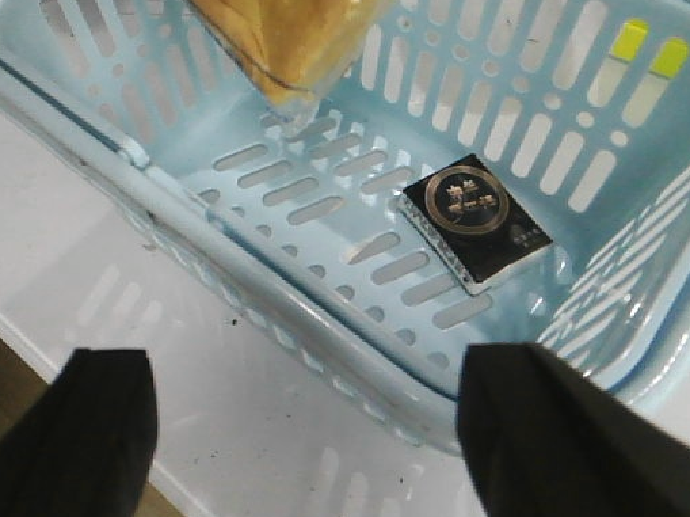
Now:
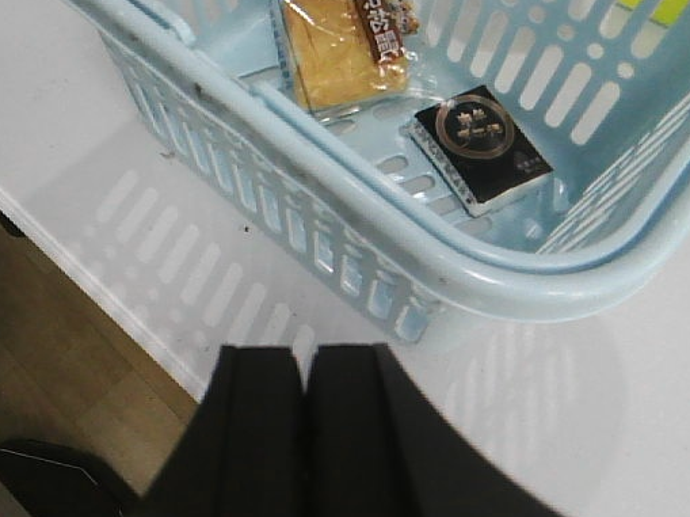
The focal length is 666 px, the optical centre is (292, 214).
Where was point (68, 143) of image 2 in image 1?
[47, 240]
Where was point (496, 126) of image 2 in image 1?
[489, 198]
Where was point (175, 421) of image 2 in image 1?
hidden
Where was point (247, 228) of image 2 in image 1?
[235, 321]
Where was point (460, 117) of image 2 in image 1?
[450, 190]
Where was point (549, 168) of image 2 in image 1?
[548, 240]
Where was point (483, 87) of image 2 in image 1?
[472, 156]
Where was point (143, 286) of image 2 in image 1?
hidden
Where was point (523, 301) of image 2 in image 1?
hidden
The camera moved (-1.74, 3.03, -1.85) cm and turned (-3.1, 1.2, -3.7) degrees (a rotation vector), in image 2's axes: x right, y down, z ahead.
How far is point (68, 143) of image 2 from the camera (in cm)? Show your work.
Match in image 1: (47, 240)
Lens distortion: small
With the camera's turn undone = (47, 240) rotated by (3.1, -1.2, 3.7) degrees = (31, 188)
Shift in y = 188 − 143 = 45 px
Pixels from centre = 188 − 214 = -26 px
Depth = (focal length × move down − pixels from centre × move ahead) / shift = (666 × 3.03 − (-26) × (-1.85)) / 45 = (2017.98 − 48.1) / 45 = 1969.88 / 45 = 43.8 cm
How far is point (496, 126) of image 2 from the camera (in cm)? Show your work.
Match in image 1: (489, 198)
Lens distortion: small
With the camera's turn undone = (489, 198) rotated by (3.1, -1.2, 3.7) degrees = (476, 174)
Shift in y = 174 − 126 = 48 px
Pixels from centre = 174 − 214 = -40 px
Depth = (focal length × move down − pixels from centre × move ahead) / shift = (666 × 3.03 − (-40) × (-1.85)) / 48 = (2017.98 − 74) / 48 = 1943.98 / 48 = 40.5 cm
